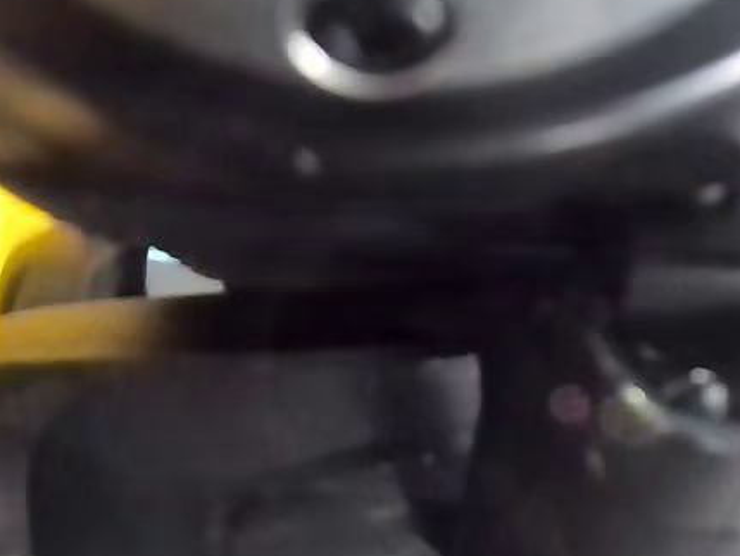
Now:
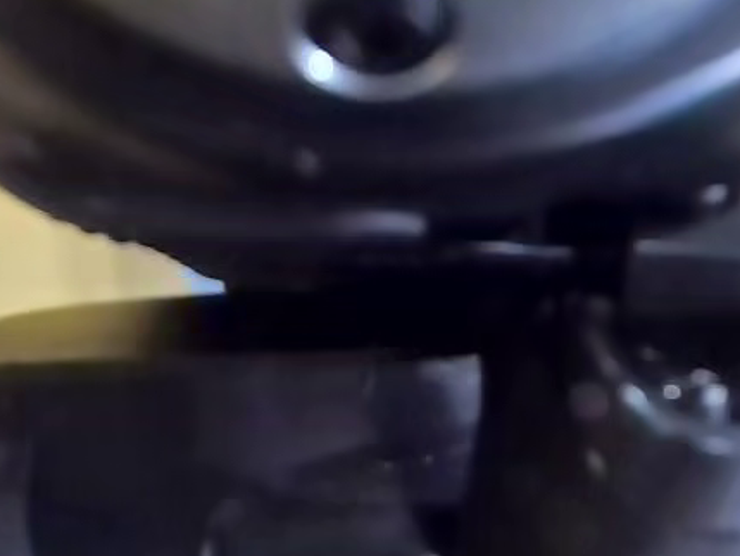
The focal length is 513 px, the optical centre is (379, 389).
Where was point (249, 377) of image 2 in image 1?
moved
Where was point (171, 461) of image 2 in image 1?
moved
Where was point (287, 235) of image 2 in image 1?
on the gripper
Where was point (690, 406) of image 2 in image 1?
on the gripper
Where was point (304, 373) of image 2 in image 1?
moved
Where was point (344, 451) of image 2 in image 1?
moved
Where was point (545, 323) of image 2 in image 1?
on the gripper
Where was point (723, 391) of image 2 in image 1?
on the gripper
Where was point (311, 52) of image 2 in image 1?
moved
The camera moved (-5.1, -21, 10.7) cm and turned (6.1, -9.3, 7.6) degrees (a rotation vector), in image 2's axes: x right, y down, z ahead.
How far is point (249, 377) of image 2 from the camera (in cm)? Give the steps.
Same point in image 1: it moved, so can't triangulate
Depth ~ 8.2 cm
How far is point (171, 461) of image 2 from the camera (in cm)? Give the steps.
Same point in image 1: it moved, so can't triangulate
Depth ~ 8.9 cm
